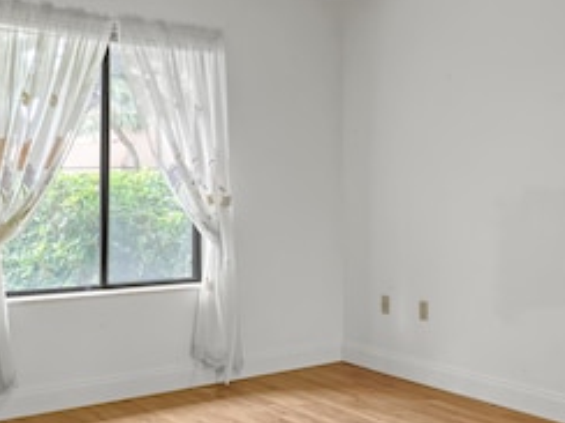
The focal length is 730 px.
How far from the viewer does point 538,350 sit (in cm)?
389

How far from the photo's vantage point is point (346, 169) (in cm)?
533

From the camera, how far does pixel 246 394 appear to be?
180 inches

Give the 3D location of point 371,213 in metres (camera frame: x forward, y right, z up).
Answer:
(5.10, 0.64, -0.01)

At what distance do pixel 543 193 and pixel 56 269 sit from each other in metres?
2.79

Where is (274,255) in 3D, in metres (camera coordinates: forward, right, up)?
(5.07, -0.03, -0.30)

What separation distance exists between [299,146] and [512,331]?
6.56 feet

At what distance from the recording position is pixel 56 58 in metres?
4.27

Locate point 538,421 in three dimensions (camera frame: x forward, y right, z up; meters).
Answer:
(3.78, 1.38, -1.13)

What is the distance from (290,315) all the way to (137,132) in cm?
160

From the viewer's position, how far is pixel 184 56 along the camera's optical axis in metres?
4.68

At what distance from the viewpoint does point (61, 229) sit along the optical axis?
14.6 ft

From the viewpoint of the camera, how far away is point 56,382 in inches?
172

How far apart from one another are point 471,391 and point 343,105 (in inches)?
88.2

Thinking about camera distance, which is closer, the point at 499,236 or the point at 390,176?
the point at 499,236

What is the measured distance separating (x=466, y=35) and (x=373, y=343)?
7.16 feet

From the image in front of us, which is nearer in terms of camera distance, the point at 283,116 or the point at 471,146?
the point at 471,146

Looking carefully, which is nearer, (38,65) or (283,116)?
(38,65)

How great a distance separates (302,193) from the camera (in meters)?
5.19

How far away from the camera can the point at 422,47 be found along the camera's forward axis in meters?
4.66

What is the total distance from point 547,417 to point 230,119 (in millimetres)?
2693
